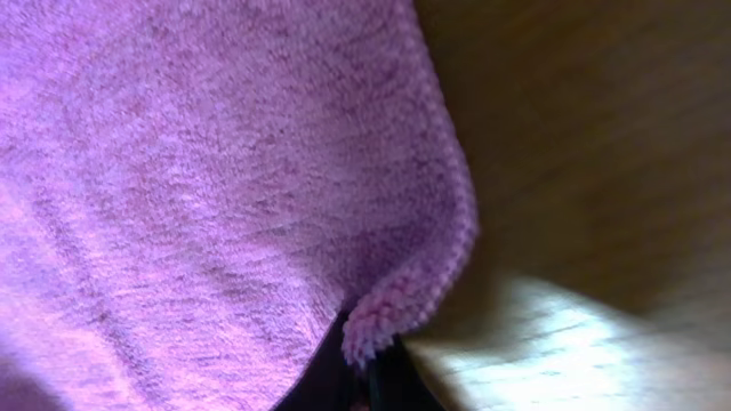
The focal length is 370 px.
Prompt: Say which is more distant from the camera: pixel column 567, row 365 or pixel column 64, row 170. Tell me briefly.
Response: Pixel column 64, row 170.

Prompt: Tell me the distance between pixel column 717, row 143 and pixel column 371, row 140. Tell me briefly.
Response: roughly 55 millimeters

Prompt: Which one is closer to the lens, pixel column 200, row 391 or pixel column 371, row 140, in this image? Tell me briefly.
Response: Should be pixel column 371, row 140.

